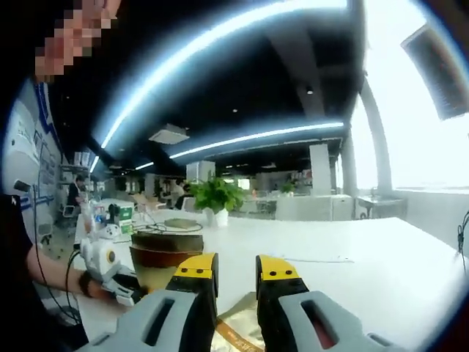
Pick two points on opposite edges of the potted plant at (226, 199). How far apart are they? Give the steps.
Real size ≈ 28.7 cm
Opposite edges: (197, 208), (242, 195)
Apparent size = √((242 − 197)² + (208 − 195)²) = 47 px
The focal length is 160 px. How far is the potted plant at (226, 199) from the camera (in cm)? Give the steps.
Distance = focal length × real size ÷ apparent size = 160 × 28.7 ÷ 47 = 97.7 cm
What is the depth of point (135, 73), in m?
1.612
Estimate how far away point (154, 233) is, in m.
0.209
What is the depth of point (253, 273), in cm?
38.1
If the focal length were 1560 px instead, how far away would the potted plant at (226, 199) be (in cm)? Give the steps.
Distance = focal length × real size ÷ apparent size = 1560 × 28.7 ÷ 47 = 952.6 cm
